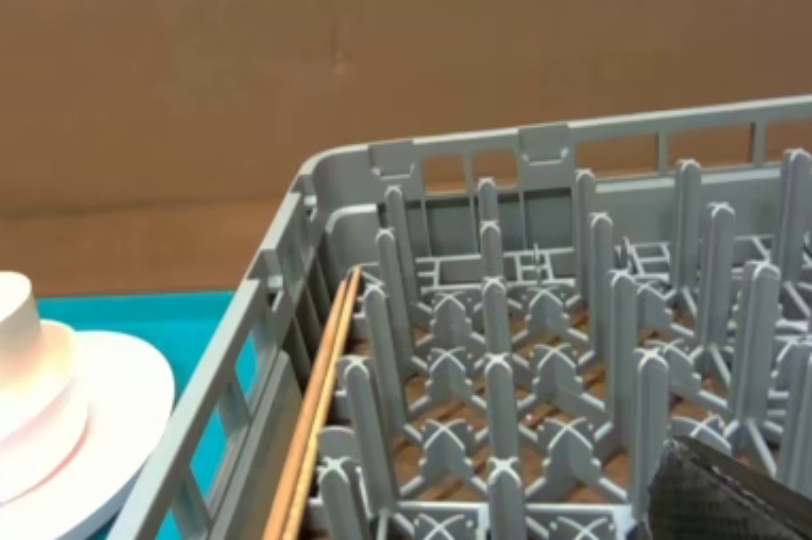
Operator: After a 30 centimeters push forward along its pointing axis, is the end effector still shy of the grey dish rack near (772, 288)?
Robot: no
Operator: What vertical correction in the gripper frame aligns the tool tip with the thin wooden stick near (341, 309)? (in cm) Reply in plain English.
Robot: In the end effector's frame, the vertical correction needed to align with the thin wooden stick near (341, 309) is 16 centimeters down.
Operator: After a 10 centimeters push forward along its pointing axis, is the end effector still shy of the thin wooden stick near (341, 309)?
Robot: yes
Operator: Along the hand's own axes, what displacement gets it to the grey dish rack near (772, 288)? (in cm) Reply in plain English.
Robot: In the end effector's own frame, reaching the grey dish rack near (772, 288) takes a move of 18 centimeters right, 7 centimeters down and 17 centimeters forward.
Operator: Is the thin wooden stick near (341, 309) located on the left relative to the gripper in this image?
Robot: no
